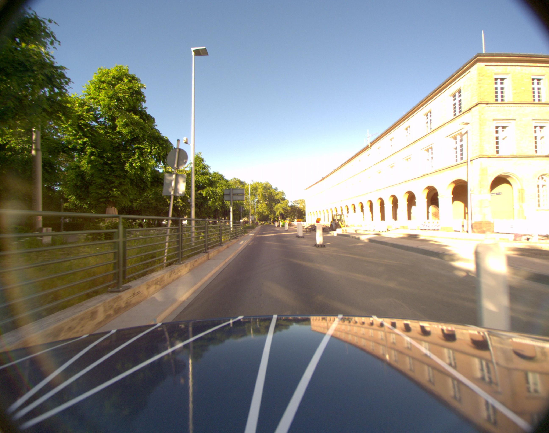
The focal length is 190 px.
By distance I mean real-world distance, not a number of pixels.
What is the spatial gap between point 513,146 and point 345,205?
89.0 ft

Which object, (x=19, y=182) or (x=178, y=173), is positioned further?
(x=19, y=182)

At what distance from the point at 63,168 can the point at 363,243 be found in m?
21.2

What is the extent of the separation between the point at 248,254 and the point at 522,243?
14875mm

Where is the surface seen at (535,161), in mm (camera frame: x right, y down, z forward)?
(20018, -4372, 14846)

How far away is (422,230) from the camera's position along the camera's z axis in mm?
20848

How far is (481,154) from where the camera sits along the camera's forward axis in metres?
14.8

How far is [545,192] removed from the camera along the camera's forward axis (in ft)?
49.6

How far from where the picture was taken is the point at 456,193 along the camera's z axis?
20201mm

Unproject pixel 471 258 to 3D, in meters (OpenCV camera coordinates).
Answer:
(6.42, 1.31, 6.31)

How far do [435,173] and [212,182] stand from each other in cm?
2518

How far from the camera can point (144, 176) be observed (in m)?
14.6

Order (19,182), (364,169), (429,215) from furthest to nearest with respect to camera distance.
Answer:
(364,169) → (429,215) → (19,182)

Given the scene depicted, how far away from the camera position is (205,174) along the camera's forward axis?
25843 mm

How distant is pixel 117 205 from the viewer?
12049 millimetres

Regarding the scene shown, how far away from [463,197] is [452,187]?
346 cm

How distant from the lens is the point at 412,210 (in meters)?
26.8

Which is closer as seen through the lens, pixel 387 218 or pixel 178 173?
pixel 178 173

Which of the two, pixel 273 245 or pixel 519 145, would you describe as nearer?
pixel 273 245

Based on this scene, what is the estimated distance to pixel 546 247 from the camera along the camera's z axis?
31.3ft

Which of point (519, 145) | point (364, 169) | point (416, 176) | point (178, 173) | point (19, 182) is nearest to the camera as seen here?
point (178, 173)

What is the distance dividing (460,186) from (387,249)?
1791 cm

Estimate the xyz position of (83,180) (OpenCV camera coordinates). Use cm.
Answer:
(-1699, -339, 1708)
